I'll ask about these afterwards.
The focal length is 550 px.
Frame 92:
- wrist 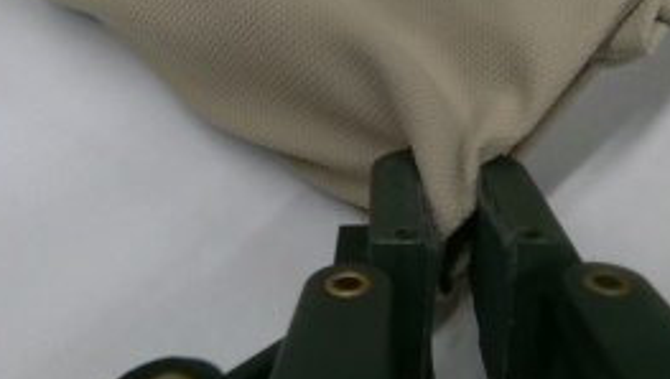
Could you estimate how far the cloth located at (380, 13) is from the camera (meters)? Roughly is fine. 0.09 metres from the camera.
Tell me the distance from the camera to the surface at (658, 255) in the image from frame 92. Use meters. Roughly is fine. That's 0.11 metres.
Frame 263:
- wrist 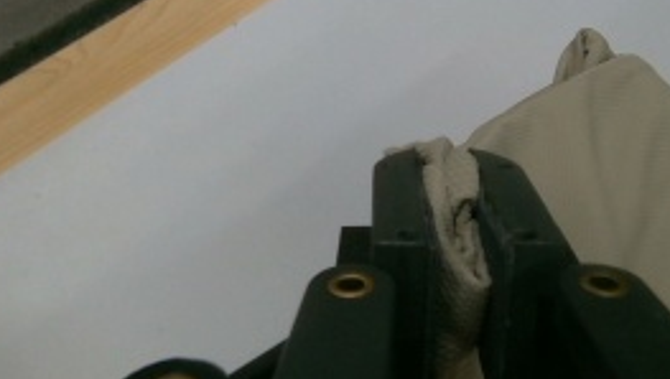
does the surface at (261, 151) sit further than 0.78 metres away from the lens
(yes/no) No.
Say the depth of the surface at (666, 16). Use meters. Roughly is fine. I'd say 0.36 metres.
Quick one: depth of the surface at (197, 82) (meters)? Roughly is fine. Somewhere near 0.38 metres.
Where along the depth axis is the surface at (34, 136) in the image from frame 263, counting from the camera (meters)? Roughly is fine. 0.40 metres.
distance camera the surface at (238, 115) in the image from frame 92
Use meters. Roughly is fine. Looks like 0.10 metres.
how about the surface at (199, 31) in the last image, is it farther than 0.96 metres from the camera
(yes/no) No.
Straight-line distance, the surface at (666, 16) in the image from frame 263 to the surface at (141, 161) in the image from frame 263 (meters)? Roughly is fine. Around 0.36 metres, point to point.
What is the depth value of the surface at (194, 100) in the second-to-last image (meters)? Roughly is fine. Roughly 0.11 metres.
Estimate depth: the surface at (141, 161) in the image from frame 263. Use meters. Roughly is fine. Maybe 0.35 metres.
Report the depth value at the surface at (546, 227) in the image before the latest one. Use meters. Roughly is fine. 0.07 metres.
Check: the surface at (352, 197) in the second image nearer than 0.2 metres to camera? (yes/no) No.
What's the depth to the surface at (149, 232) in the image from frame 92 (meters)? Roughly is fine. The depth is 0.12 metres.
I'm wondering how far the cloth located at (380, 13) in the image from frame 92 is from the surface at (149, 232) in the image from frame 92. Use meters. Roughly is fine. Best guess: 0.07 metres.
